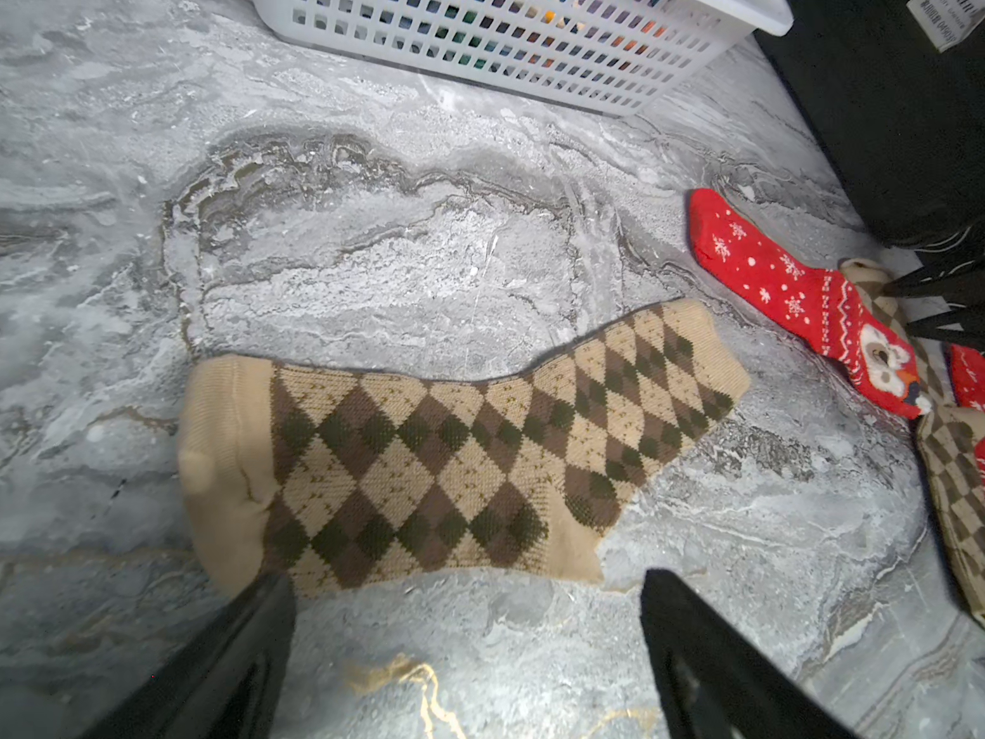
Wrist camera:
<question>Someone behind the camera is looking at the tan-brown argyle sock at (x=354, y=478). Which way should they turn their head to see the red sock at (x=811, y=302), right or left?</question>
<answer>Right.</answer>
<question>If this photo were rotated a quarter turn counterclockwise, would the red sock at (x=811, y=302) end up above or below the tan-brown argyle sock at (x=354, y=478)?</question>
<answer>Above.</answer>
